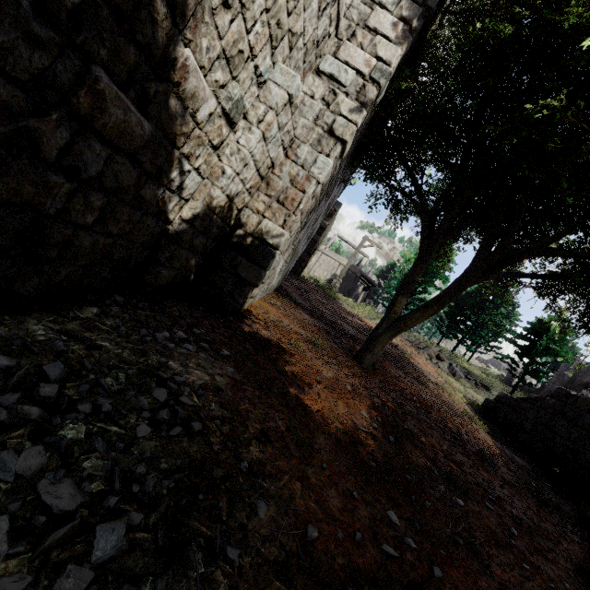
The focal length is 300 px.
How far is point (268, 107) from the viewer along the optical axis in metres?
4.47

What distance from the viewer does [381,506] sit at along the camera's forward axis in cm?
300

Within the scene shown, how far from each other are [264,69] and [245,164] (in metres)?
1.29

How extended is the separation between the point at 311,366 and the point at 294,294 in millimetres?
6364

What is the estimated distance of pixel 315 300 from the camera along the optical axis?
1386 centimetres

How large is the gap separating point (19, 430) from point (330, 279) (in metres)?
31.7

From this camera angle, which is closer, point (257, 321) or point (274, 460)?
point (274, 460)

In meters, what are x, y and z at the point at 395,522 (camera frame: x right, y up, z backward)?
(0.97, -2.20, -2.86)

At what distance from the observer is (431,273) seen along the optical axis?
2534 centimetres

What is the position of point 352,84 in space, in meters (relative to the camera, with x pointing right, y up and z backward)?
(1.12, 4.11, -5.75)

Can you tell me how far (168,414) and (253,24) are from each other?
437 centimetres

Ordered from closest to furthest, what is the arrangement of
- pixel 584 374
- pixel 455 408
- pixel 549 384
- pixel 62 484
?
pixel 62 484, pixel 455 408, pixel 584 374, pixel 549 384

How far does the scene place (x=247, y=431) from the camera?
9.46 ft

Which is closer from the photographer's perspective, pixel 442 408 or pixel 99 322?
pixel 99 322

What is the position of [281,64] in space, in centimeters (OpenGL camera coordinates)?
(-20, 350, -447)

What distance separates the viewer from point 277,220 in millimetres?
5770

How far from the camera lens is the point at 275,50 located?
13.8 feet

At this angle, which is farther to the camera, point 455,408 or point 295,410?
point 455,408

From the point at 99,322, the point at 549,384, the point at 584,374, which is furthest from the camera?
the point at 549,384

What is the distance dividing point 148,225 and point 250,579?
374 centimetres

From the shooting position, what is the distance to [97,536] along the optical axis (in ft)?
4.87

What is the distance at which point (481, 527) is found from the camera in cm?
366

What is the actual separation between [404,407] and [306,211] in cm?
468
